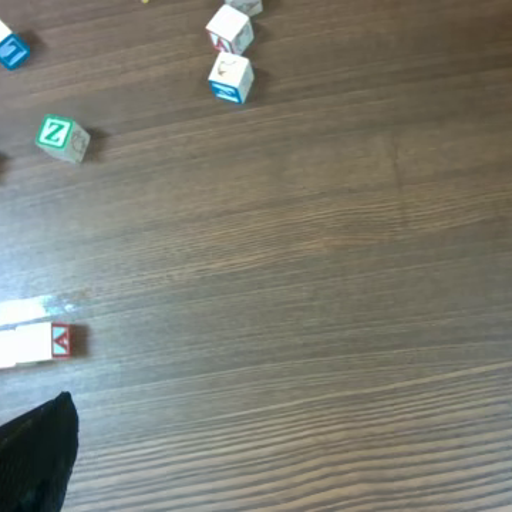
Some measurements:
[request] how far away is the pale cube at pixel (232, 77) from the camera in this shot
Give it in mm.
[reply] 415
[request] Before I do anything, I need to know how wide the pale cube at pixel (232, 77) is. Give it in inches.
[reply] 1.5
